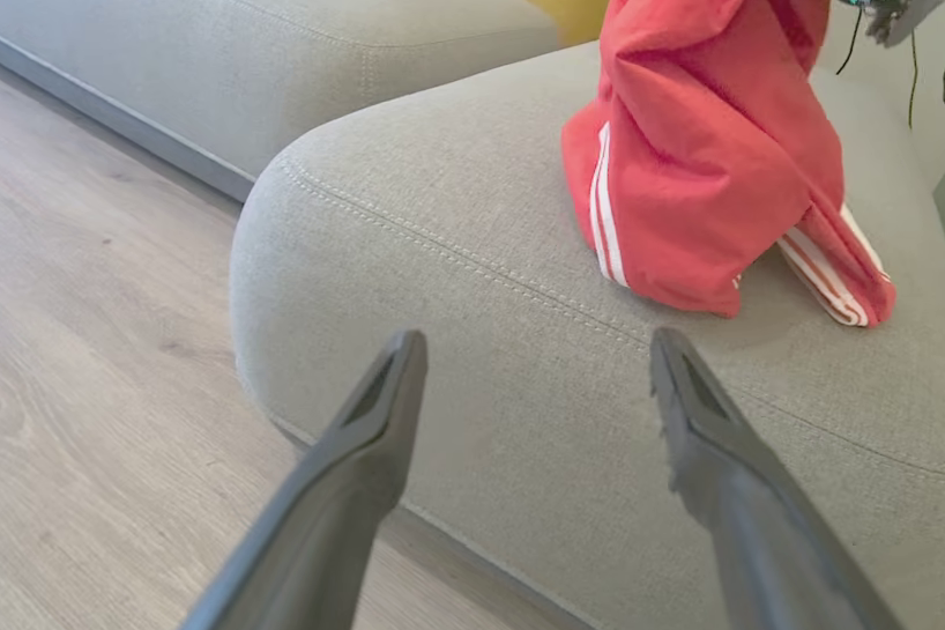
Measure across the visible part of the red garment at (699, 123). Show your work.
Physical span ~ 15.2 cm
Opposite edges: (562, 146), (818, 104)
Span in pixels = sqrt((818 - 562)**2 + (146 - 104)**2) = 259 px
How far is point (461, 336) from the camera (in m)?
0.34
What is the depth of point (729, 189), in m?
0.27
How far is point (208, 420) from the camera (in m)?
0.57
